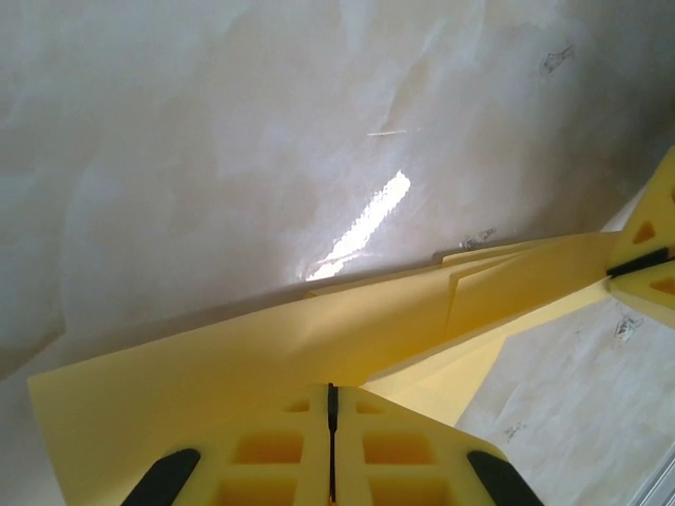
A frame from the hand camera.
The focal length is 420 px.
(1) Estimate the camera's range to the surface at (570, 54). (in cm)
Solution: Its depth is about 11.6 cm.
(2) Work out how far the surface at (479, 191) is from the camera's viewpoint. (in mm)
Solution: I'd say 116 mm.
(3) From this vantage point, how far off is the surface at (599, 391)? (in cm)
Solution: The depth is 17.2 cm.
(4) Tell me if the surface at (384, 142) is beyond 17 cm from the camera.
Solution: nope
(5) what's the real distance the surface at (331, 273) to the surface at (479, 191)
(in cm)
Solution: Straight line: 4.9 cm.
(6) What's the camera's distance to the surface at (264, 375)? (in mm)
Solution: It's about 98 mm away.
